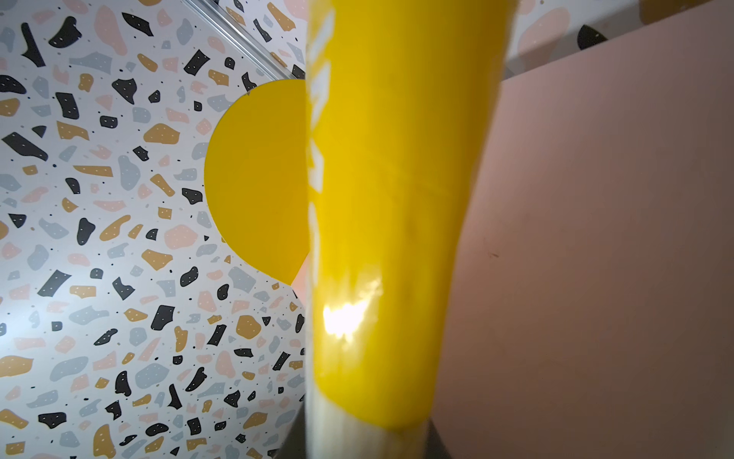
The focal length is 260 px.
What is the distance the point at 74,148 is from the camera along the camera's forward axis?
0.49 m

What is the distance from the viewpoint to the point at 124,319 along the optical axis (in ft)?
1.83

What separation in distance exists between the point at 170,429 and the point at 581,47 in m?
0.99

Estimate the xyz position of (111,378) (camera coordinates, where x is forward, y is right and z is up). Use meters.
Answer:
(0.558, -0.544, -0.307)

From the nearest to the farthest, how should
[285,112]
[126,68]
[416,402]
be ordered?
[416,402] → [285,112] → [126,68]

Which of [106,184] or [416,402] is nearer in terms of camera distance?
[416,402]

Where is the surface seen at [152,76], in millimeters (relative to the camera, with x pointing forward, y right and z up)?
(519, -421, 286)

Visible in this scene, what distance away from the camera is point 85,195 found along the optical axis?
0.50 meters

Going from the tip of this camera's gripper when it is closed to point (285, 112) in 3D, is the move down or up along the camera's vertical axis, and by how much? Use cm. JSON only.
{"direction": "up", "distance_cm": 15.8}

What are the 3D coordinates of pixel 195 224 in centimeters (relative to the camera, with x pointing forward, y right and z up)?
(59.3, -38.2, 0.6)

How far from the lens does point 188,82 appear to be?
546 mm

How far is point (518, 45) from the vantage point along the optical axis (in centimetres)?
28.7

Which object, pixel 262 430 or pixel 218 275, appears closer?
pixel 218 275

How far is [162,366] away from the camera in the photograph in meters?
0.60

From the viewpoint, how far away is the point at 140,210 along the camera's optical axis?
545mm

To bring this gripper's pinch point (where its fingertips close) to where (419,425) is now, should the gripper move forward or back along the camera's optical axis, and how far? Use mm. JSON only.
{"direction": "back", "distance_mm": 23}

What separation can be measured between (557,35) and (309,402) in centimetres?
36.4

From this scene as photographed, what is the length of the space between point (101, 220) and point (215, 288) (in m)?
0.25

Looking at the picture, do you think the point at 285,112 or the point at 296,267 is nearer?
the point at 285,112

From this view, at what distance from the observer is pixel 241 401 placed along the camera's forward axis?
27.00 inches

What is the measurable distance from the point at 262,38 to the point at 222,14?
0.08 meters

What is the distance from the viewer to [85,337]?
0.53 metres

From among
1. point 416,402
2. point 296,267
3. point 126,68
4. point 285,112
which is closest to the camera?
point 416,402

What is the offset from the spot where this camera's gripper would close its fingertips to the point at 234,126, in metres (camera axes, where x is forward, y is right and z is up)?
(0.145, -0.117, 0.139)

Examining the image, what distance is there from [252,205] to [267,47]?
1.524 feet

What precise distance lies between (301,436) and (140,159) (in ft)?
2.19

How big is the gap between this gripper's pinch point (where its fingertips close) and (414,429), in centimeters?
4.0
